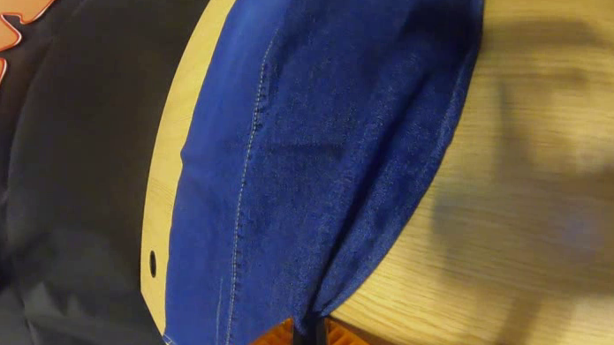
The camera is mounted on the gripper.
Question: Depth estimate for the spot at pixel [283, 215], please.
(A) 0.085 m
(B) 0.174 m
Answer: (B) 0.174 m

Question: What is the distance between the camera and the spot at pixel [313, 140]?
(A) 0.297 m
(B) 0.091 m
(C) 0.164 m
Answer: (C) 0.164 m

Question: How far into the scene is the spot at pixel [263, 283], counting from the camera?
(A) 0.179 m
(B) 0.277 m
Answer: (A) 0.179 m

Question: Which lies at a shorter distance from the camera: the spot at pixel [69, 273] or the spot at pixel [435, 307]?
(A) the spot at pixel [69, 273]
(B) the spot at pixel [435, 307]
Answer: (B) the spot at pixel [435, 307]

